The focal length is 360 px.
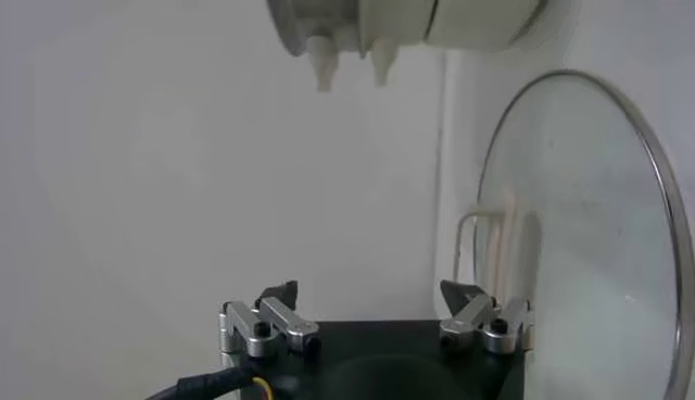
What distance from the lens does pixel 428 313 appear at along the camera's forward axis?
2.442ft

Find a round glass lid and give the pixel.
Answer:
(586, 229)

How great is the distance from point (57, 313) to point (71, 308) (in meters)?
0.034

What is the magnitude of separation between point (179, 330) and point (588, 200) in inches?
31.55

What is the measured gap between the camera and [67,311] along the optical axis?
768mm

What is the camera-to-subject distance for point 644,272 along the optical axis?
0.192 meters

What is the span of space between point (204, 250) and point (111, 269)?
0.688 feet

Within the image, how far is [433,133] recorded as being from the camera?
676 millimetres

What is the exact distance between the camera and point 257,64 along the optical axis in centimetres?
66.1

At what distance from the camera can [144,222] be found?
28.58 inches

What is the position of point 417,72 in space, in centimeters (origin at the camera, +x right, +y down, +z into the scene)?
(12.3, -24.1, 65.6)

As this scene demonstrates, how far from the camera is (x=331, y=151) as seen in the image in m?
0.688

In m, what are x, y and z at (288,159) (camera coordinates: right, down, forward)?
(-0.121, -0.085, 0.693)

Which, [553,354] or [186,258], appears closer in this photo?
[553,354]

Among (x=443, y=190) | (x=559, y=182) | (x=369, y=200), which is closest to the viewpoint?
(x=559, y=182)

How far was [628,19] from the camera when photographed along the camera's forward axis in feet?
0.658

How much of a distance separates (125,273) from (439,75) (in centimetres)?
75.1

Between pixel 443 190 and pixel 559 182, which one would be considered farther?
pixel 443 190
